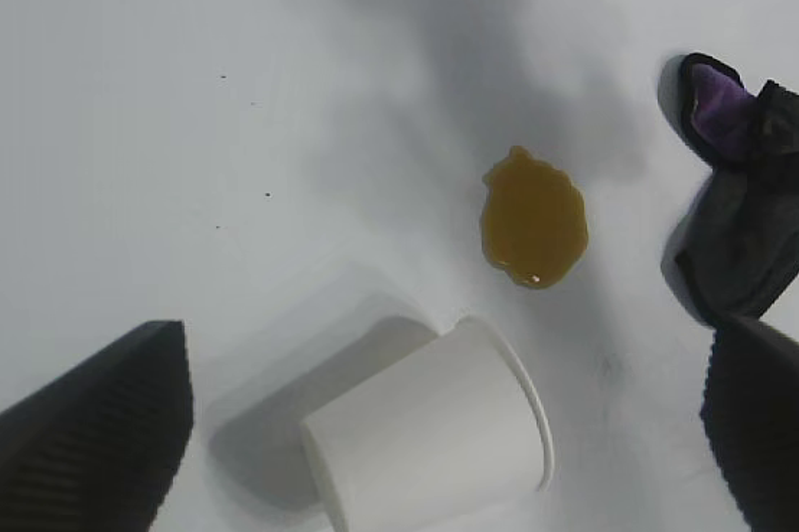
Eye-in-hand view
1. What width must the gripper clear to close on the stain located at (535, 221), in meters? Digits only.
0.066
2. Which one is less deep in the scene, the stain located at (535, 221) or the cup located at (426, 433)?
cup
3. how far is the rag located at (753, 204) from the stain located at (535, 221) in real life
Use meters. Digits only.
0.138
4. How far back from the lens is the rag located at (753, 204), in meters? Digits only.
0.413
